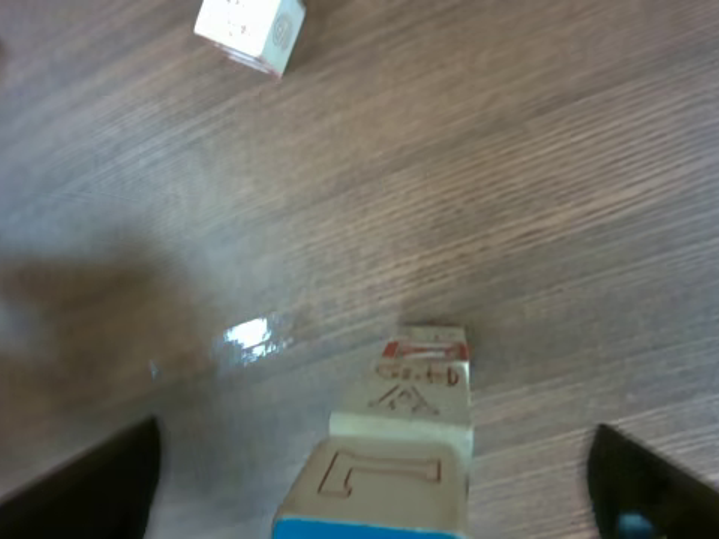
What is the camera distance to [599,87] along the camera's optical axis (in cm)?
19.7

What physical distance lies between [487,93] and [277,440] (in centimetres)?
18.6

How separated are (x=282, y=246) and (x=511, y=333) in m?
0.111

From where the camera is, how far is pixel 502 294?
0.211m

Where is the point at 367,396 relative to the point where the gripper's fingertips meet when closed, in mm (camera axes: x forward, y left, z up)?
(22, 1, 4)

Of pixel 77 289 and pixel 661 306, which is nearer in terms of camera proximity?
pixel 661 306

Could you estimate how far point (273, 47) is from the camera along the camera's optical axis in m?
0.200

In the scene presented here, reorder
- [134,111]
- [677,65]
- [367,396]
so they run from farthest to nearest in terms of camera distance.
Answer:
1. [134,111]
2. [677,65]
3. [367,396]

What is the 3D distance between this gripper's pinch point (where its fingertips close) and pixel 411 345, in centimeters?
8.7

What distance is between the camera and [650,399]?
0.669 feet

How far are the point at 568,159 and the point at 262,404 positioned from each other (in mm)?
178

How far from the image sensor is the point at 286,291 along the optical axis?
229 millimetres

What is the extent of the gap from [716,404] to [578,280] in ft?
0.256

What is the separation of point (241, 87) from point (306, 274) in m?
0.091

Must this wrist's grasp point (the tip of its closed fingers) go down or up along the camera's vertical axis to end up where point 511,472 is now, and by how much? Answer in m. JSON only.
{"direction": "down", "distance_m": 0.057}

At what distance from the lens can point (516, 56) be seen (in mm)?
202

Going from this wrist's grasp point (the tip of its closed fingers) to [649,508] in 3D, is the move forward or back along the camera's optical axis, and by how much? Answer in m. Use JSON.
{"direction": "back", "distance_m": 0.024}

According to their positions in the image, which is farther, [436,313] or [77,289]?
[77,289]

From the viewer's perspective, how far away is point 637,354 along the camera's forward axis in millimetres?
203

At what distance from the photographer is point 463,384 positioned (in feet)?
0.433

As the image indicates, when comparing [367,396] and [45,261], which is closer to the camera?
[367,396]

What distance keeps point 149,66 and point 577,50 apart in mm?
193

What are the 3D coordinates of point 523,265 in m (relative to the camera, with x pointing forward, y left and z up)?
(0.209, -0.071, 0.002)

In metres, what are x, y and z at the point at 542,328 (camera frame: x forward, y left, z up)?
(0.209, -0.080, -0.026)

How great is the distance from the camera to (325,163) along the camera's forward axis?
220mm

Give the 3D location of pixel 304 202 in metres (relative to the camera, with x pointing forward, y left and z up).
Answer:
(0.223, 0.025, 0.030)

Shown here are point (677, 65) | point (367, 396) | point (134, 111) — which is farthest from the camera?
point (134, 111)
